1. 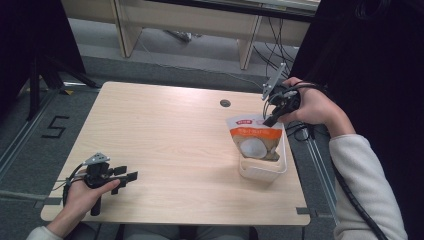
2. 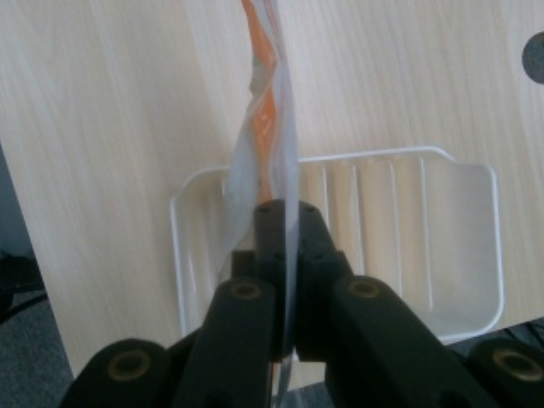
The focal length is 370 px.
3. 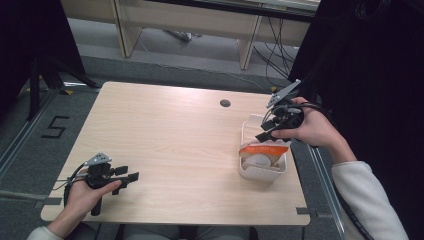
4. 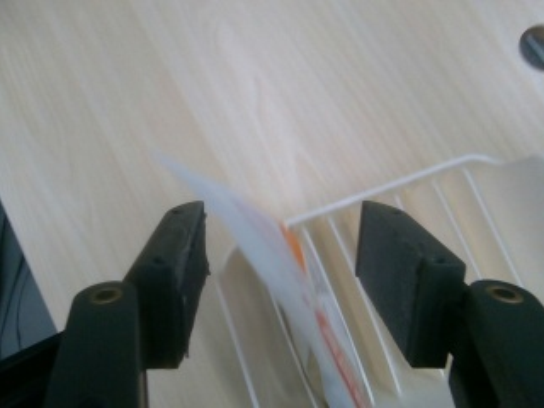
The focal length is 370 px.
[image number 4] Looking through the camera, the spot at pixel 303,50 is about 355 millimeters away.
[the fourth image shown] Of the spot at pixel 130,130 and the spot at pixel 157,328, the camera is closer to the spot at pixel 157,328.
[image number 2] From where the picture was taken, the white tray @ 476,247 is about 297 millimeters away.
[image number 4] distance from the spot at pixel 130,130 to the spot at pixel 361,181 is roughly 215 millimeters
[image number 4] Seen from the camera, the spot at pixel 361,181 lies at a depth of 335 millimeters.
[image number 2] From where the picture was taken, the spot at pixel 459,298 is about 316 millimeters away.
